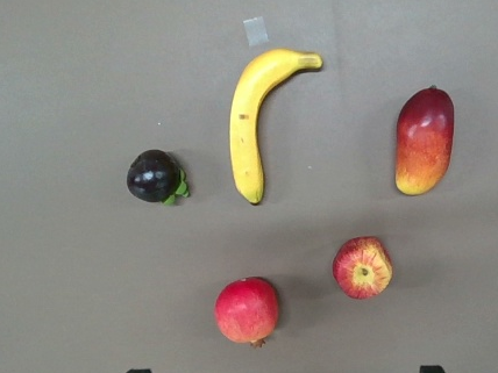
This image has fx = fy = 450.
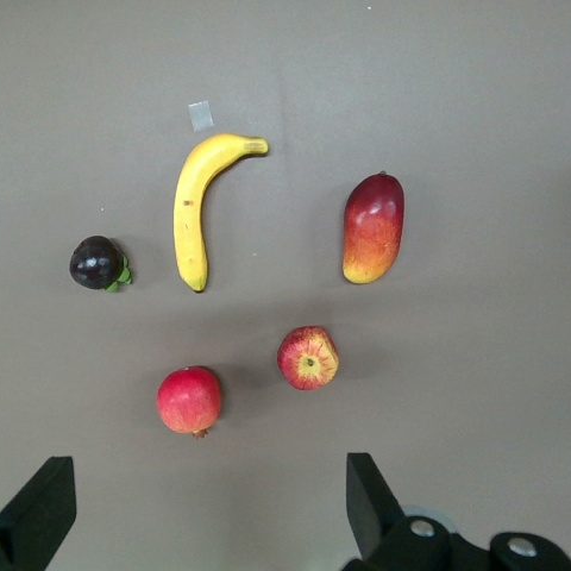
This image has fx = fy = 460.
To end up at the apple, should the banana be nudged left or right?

right

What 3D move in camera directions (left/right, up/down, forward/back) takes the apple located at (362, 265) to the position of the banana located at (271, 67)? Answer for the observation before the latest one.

left 103 millimetres, then up 223 millimetres, then back 11 millimetres

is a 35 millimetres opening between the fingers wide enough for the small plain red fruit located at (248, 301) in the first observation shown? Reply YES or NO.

NO

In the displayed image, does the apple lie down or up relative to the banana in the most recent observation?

down

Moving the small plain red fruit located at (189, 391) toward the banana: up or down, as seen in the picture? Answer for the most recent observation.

up

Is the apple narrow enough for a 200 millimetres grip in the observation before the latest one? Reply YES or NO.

YES

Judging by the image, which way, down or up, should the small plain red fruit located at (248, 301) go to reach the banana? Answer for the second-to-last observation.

up

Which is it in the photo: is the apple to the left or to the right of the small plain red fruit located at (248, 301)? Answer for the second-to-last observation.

right

